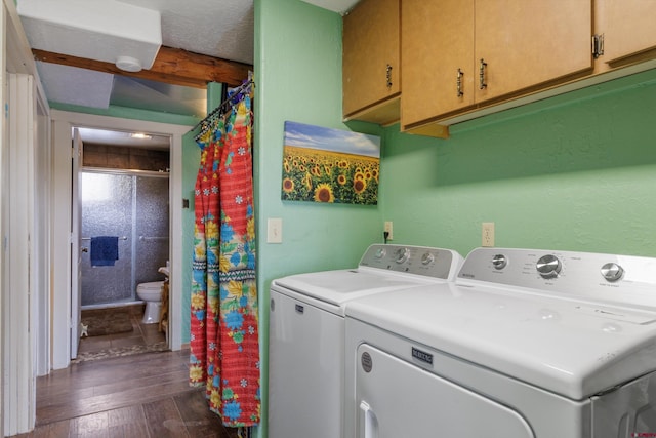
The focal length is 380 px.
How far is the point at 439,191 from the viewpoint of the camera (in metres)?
1.79

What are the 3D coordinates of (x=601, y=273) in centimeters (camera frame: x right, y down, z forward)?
(77, 15, 107)

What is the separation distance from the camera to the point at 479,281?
134cm

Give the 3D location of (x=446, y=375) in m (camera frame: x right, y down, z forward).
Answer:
(0.26, 0.34, 0.82)

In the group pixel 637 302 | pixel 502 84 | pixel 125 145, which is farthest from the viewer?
pixel 125 145

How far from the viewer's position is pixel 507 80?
1.19m

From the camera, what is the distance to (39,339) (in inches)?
112

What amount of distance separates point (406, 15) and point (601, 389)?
4.81 ft

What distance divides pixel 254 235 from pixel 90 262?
14.1ft

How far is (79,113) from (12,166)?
4.16ft

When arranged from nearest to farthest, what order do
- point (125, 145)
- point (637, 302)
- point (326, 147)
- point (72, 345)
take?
1. point (637, 302)
2. point (326, 147)
3. point (72, 345)
4. point (125, 145)

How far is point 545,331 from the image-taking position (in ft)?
2.62

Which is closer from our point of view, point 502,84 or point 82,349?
point 502,84

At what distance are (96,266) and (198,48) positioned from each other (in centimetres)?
385

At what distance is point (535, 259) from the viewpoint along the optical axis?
1238mm

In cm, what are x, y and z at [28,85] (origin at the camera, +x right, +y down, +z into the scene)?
(-165, -73, 209)

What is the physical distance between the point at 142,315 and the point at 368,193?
3.88 meters

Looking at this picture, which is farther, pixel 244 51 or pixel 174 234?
pixel 174 234

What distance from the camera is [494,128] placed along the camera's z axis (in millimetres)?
1567

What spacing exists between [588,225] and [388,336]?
0.82 metres

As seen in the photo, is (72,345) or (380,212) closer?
(380,212)

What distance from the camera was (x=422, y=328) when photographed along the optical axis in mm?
885

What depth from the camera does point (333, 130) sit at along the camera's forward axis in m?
1.91
